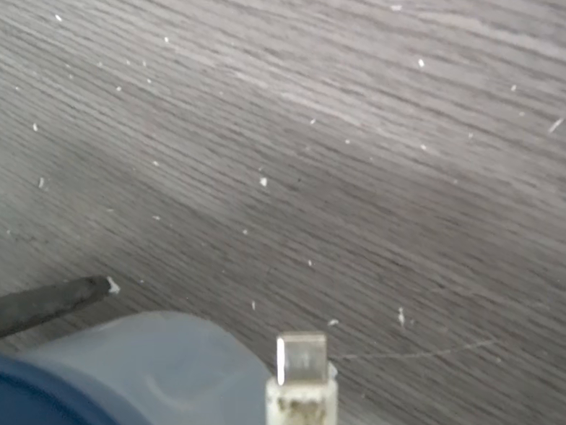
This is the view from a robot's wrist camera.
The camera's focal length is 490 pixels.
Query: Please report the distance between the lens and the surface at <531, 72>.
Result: The camera is 10.7 cm from the surface at <531, 72>.
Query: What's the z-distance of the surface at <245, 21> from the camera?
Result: I'd say 13.5 cm.
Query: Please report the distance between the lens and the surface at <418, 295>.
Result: Its depth is about 12.0 cm.
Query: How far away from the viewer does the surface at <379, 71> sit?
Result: Maybe 12.1 cm.
